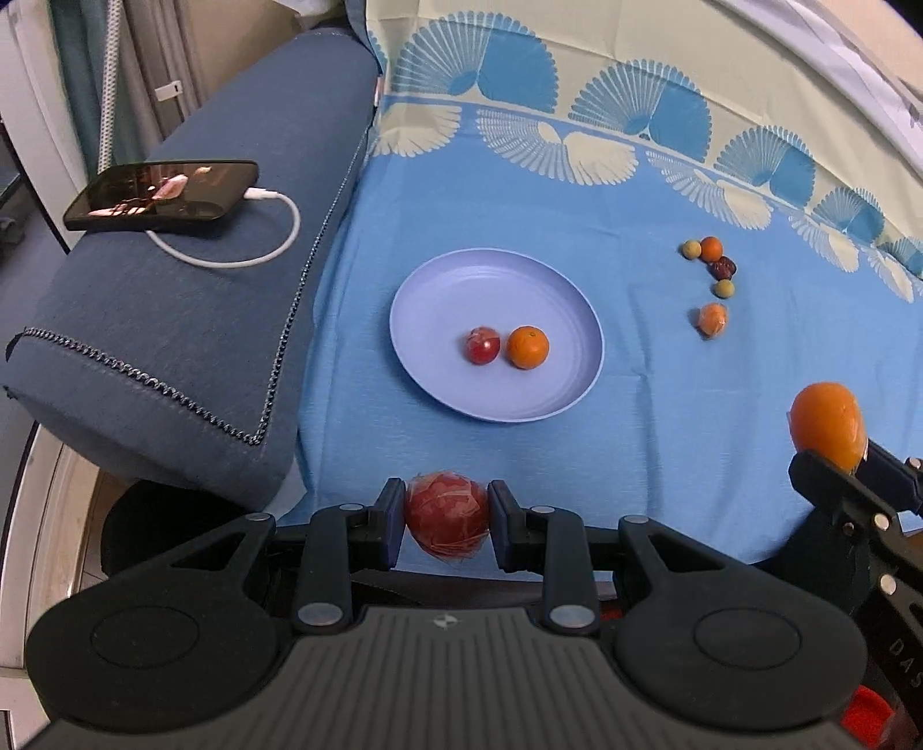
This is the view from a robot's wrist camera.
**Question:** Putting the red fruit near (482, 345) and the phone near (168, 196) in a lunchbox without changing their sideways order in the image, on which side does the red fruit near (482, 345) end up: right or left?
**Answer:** right

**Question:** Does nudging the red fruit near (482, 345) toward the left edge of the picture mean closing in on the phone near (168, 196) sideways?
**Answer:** yes

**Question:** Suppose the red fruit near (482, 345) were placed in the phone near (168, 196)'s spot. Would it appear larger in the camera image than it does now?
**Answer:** yes

